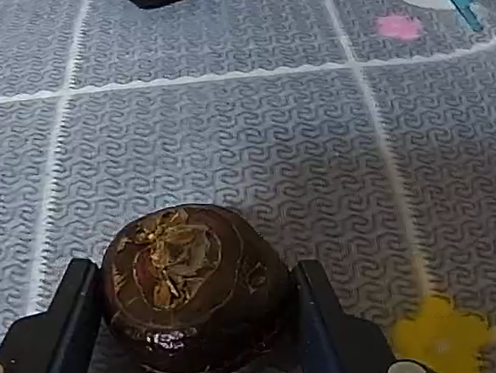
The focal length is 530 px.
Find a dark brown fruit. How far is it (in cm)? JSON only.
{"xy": [194, 291], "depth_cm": 10.4}
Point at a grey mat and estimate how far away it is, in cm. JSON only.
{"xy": [494, 154], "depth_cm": 14.9}
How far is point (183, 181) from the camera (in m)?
0.154
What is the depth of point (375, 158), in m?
0.153
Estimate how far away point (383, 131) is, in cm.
15.9
